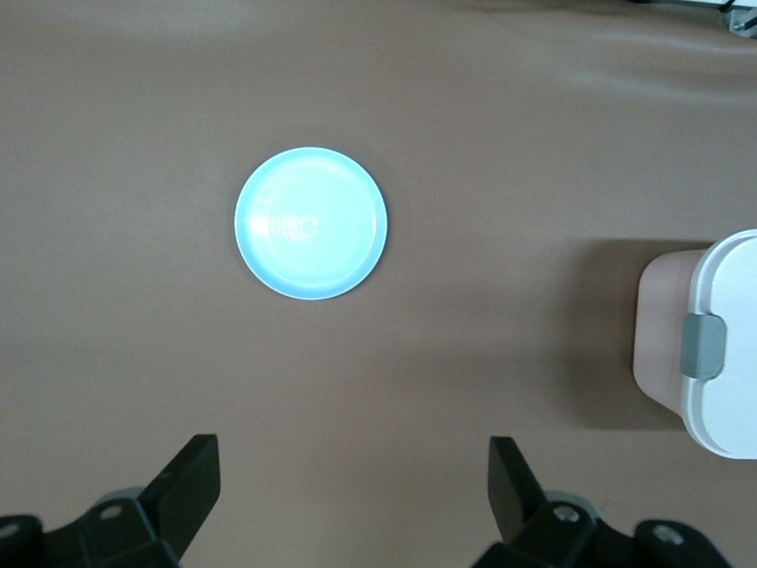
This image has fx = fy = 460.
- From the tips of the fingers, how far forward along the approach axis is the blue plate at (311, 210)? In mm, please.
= 420
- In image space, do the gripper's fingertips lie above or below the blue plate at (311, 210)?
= below
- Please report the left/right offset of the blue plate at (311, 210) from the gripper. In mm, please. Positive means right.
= -78
